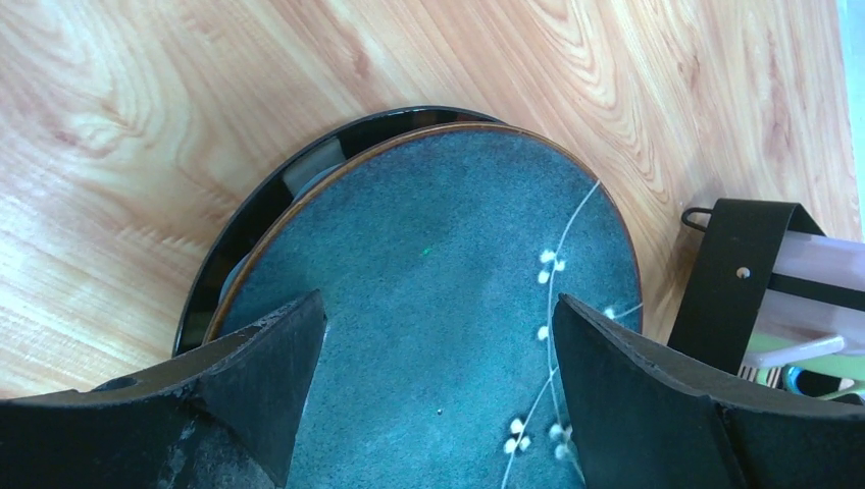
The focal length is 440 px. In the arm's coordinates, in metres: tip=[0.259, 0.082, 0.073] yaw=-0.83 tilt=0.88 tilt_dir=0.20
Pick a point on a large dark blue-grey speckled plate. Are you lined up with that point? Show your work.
Large dark blue-grey speckled plate: at (460, 224)
Spot straight below the gripper: (402, 284)
Gap right in the picture ≈ 0.024 m
Gap up in the picture ≈ 0.022 m
Picture right, in the arm's axes = (cos(yaw), sin(yaw)) = (cos(-0.83), sin(-0.83)) = (0.675, -0.738)
Picture up, in the arm's axes = (-sin(yaw), cos(yaw)) = (0.738, 0.675)
Move = gap right * picture right + gap up * picture up = 0.024 * (0.675, -0.738) + 0.022 * (0.738, 0.675) = (0.032, -0.003) m
New position = tip + move = (0.259, 0.082) + (0.032, -0.003) = (0.291, 0.079) m
Length of the move = sqrt(0.032^2 + (-0.003)^2) = 0.032 m
Lined up (within 0.02 m)? 0.032 >= 0.02, so no
